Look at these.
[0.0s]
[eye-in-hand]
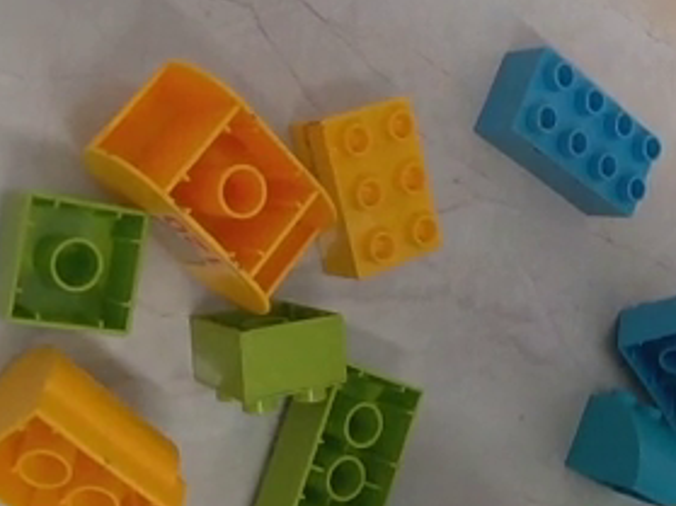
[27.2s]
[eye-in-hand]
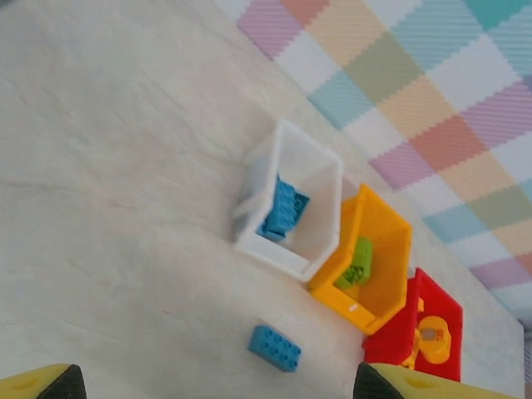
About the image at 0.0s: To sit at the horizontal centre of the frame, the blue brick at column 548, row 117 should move left.
